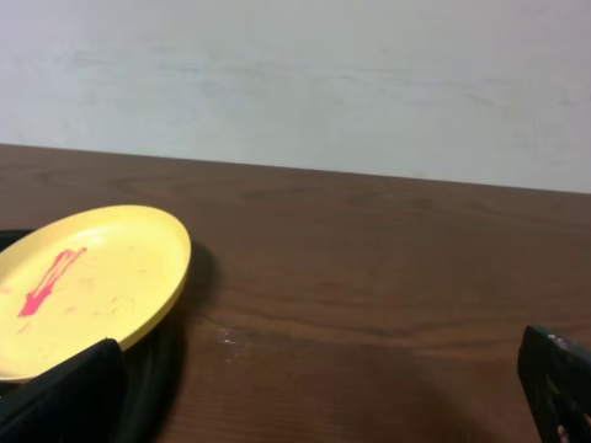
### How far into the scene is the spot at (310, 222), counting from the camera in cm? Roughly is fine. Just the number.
50

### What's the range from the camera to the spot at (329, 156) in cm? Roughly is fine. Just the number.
62

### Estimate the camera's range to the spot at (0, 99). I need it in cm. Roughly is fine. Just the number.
63

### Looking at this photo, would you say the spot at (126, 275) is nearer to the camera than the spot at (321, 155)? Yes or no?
Yes

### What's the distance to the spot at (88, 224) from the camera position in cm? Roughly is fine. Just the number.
40

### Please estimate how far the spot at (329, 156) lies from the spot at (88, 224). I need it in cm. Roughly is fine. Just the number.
35

